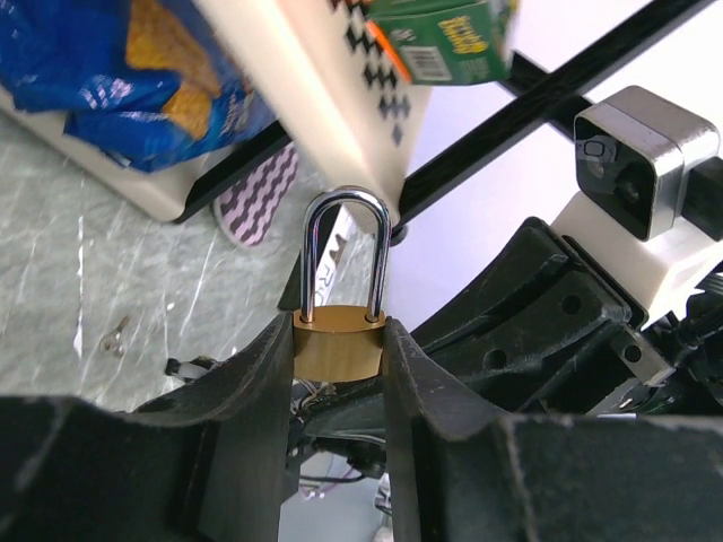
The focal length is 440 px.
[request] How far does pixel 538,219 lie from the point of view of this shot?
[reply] I'd say 0.188 m.
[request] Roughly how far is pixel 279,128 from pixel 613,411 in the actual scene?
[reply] approx 0.323 m
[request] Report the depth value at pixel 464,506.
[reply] I'd say 0.038 m.
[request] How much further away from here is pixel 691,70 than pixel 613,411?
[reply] Looks like 0.478 m.
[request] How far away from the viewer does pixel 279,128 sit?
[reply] It's roughly 0.383 m from the lens.
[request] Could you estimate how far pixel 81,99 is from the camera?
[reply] Somewhere near 0.231 m.
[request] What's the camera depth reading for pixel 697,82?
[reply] It's about 0.669 m away.
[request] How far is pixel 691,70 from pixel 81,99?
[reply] About 0.821 m, straight-line.
